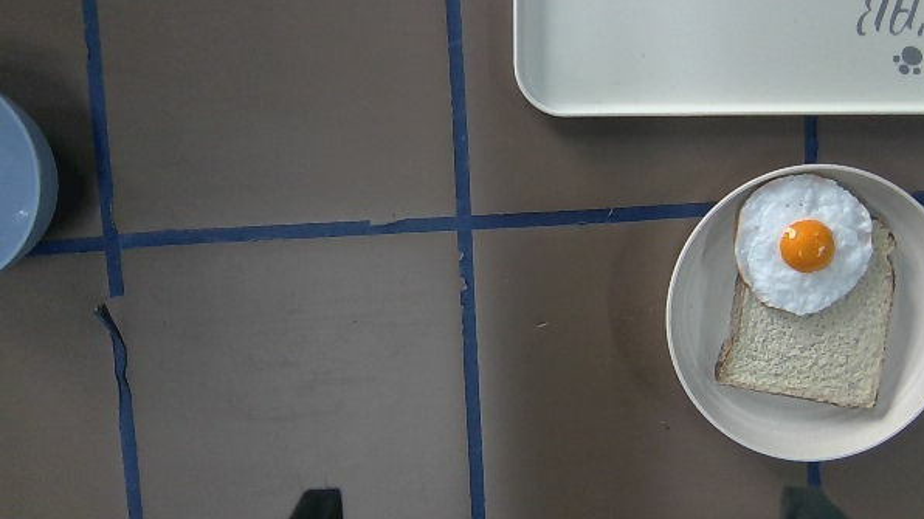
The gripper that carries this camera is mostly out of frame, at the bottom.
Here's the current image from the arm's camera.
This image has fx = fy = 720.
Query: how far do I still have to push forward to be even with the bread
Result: 322 mm
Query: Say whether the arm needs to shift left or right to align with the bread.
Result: right
